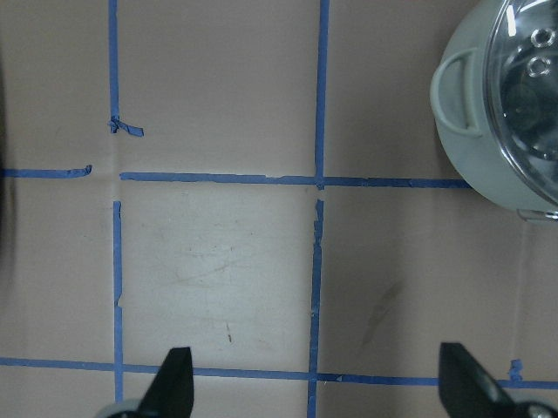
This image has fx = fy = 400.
For the lid at 521,54, what's the left/right correction for the gripper, in inches? -> right 7.3 inches
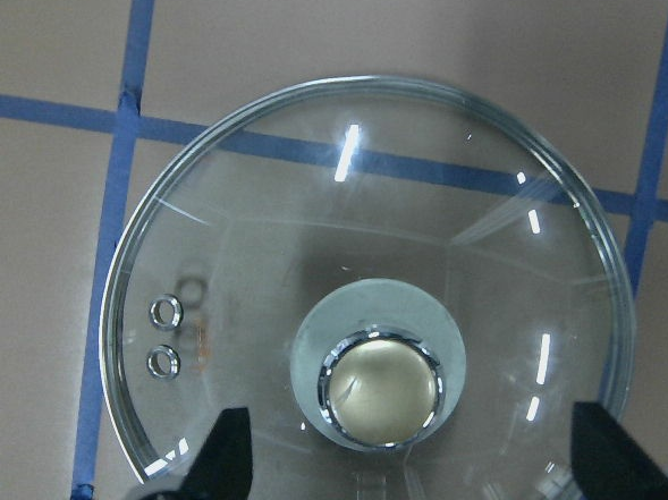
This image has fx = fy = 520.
For the lid at 369,262, what's the left/right correction for the gripper, in inches? -> left 0.4 inches
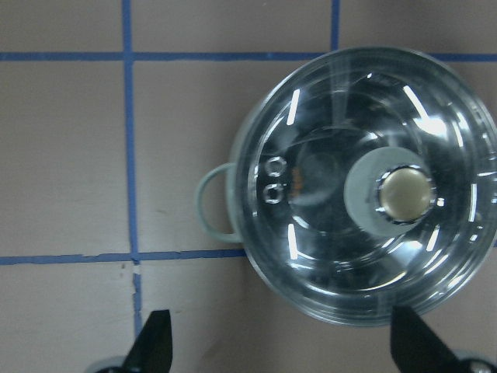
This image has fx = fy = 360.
For the lid at 366,190, what's the left/right correction for the gripper, in inches? -> right 2.9 inches
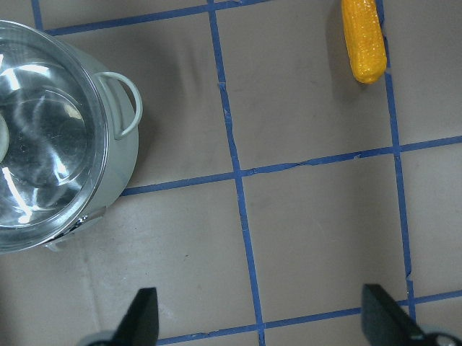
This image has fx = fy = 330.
For the lid at 53,125, what's the left/right correction for the gripper, in inches? -> left 9.8 inches
